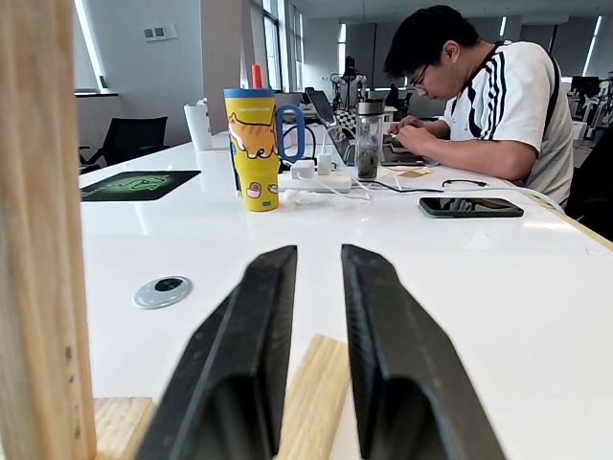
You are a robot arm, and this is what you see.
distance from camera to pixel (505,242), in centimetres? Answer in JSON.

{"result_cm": 41.0}

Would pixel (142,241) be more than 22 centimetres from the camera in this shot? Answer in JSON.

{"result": true}

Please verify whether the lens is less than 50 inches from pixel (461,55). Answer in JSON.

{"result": true}

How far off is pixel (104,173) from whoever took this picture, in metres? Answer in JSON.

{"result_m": 0.849}

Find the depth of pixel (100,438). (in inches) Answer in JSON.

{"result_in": 6.3}

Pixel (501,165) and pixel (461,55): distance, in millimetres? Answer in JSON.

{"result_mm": 374}

